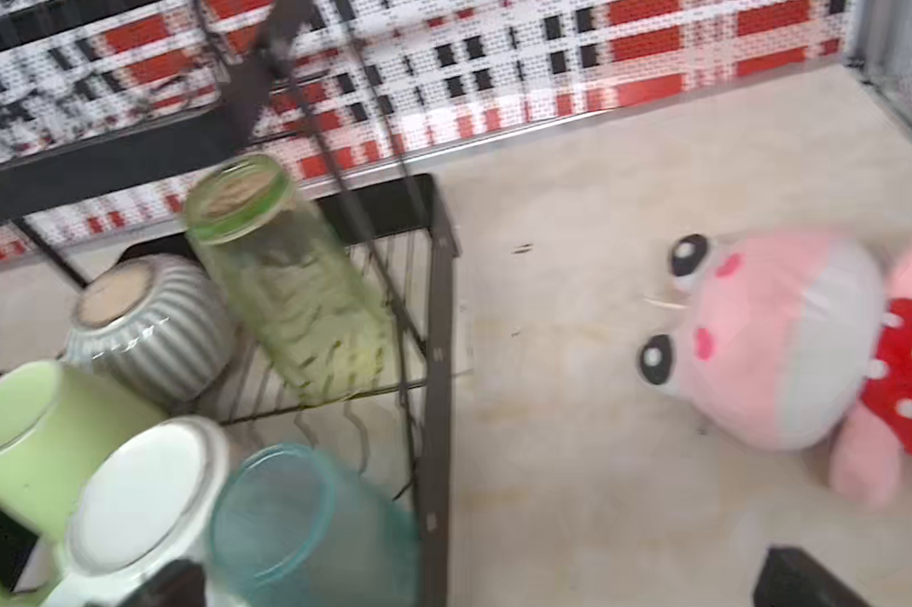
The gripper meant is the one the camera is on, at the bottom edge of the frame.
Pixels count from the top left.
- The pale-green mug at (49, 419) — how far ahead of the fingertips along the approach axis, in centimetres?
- 17.2 cm.
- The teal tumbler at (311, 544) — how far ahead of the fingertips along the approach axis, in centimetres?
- 9.1 cm.
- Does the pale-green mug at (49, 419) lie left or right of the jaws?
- Left.
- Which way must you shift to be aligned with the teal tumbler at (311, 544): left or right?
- Left.
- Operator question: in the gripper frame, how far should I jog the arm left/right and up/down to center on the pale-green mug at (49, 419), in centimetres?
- 22.6 cm left and 10.7 cm down.
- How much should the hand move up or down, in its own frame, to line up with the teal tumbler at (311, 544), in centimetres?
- 9.5 cm down.
